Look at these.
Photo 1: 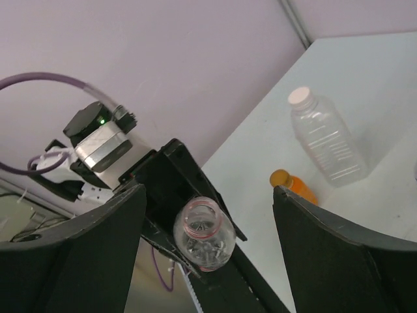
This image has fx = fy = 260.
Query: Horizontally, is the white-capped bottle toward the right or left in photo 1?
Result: Right
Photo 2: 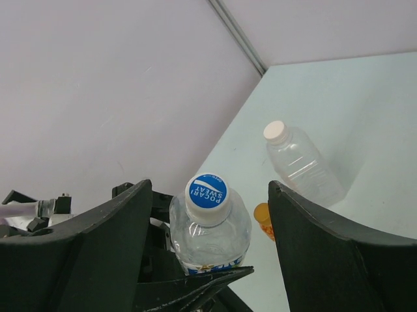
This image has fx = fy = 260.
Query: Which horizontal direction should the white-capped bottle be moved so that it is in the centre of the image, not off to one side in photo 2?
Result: Left
